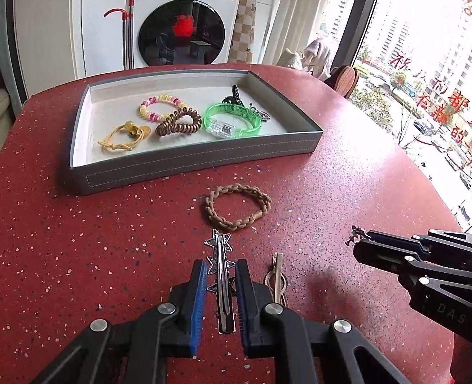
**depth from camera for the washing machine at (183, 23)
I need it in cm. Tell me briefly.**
Maybe 93.6 cm.

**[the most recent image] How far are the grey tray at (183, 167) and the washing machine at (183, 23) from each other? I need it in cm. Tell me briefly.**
Close to 117.7 cm.

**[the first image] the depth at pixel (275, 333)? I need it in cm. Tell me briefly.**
The depth is 6.5 cm.

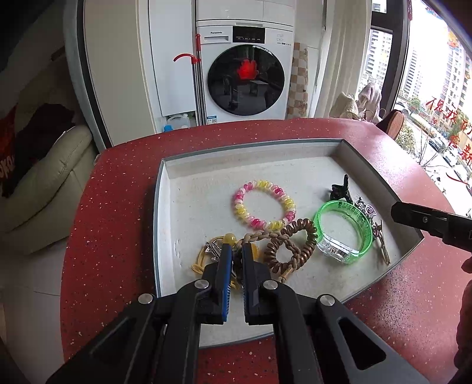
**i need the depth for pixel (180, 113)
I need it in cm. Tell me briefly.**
Its depth is about 104.2 cm.

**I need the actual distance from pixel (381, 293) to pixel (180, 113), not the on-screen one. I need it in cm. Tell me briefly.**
The distance is about 125.2 cm.

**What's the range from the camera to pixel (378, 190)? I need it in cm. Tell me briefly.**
Its depth is about 20.8 cm.

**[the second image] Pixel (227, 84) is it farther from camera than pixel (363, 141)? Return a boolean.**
true

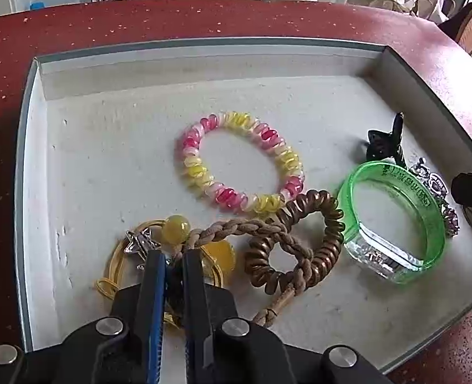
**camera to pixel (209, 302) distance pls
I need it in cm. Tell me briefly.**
9.5 cm.

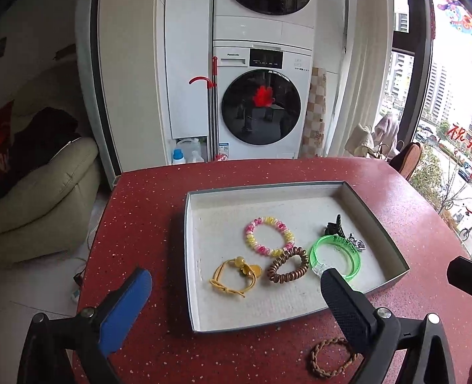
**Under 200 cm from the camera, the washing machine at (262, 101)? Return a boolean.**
true

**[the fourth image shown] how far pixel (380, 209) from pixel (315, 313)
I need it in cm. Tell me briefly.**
Around 27.3 cm, point to point.

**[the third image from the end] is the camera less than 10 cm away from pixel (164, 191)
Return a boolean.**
false

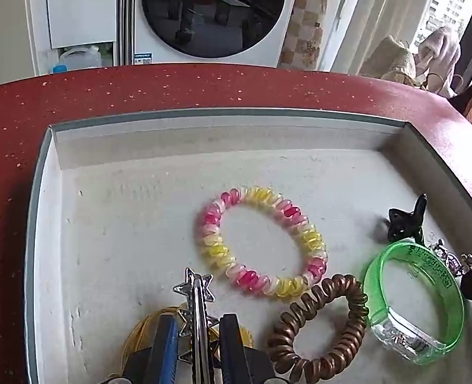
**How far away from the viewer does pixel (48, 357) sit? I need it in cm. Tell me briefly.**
Roughly 9.3 cm from the viewpoint.

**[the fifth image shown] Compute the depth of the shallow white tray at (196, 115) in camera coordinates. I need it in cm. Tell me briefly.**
Somewhere near 19.6 cm.

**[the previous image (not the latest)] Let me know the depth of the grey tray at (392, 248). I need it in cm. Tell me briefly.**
22.8 cm from the camera.

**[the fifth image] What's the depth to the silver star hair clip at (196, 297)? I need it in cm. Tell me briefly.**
I'd say 12.4 cm.

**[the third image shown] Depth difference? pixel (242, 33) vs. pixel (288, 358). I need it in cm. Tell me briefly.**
21.9 cm.

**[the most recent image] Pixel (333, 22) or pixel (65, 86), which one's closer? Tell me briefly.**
Looks like pixel (65, 86).

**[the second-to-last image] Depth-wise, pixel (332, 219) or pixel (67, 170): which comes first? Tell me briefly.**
That would be pixel (332, 219).

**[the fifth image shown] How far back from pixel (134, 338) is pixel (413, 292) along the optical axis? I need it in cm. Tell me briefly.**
I'd say 4.9 cm.

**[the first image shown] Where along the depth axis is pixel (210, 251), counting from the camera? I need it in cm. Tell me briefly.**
About 17.0 cm.

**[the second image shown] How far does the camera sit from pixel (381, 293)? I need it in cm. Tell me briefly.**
I'd estimate 13.2 cm.

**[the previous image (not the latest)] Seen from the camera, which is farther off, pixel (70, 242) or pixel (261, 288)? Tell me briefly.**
Pixel (70, 242), it's more distant.

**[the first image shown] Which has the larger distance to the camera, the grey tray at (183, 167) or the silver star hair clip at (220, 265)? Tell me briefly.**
That's the grey tray.

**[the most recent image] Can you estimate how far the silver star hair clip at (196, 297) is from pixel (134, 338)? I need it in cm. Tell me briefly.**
Close to 3.4 cm.

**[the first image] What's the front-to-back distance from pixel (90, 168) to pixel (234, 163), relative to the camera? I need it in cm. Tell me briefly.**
My estimate is 8.4 cm.

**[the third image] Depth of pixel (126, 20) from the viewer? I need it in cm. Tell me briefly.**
27.5 cm from the camera.

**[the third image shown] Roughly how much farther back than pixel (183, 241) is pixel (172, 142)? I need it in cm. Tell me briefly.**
4.2 cm, approximately.

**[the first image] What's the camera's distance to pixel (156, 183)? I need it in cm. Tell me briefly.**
It's 20.4 cm away.

